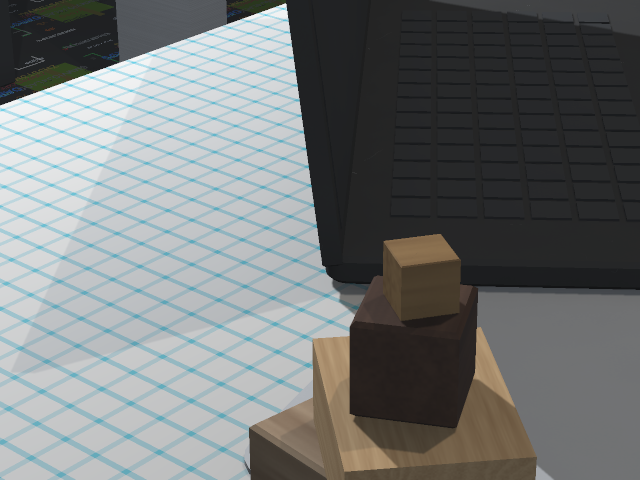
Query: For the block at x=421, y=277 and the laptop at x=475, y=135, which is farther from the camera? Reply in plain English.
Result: The farther one is the laptop.
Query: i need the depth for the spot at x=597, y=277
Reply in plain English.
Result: I'd estimate 63.3 cm.
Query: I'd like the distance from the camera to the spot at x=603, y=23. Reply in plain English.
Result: It's about 88.4 cm away.
